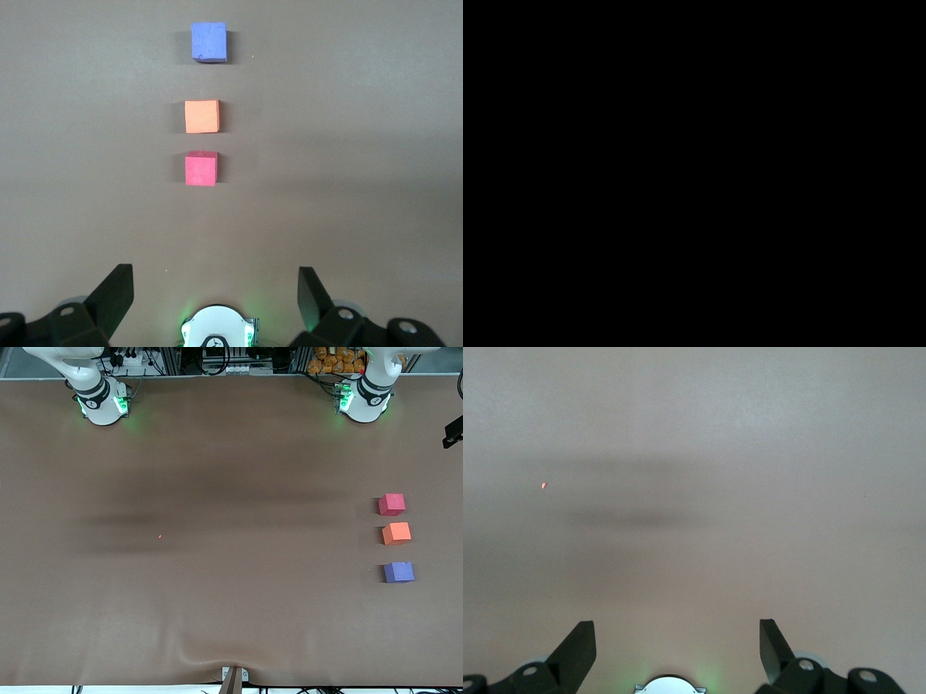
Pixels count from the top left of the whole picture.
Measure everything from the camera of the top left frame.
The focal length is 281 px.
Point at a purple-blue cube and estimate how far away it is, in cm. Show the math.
Position in the image: (208, 41)
Edges: (192, 42), (226, 42)
Size in pixels = 226 − 192 = 34 px
True size ≈ 6.2 cm
Depth = focal length × true size ÷ size in pixels = 281 × 6.2 ÷ 34 = 51.2 cm
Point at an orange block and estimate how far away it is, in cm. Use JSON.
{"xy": [202, 116], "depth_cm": 52.6}
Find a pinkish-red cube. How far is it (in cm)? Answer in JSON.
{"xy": [202, 169], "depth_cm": 55.8}
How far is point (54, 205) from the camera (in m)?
0.644
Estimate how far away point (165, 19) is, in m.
0.538
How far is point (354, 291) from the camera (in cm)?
70.3
